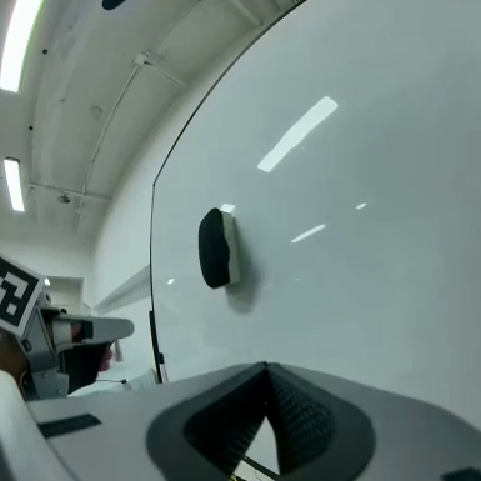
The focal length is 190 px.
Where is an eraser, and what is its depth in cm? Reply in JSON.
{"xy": [216, 250], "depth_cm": 24.7}
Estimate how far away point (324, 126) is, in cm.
17.2
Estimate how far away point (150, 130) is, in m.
1.631
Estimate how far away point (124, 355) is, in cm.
186.4
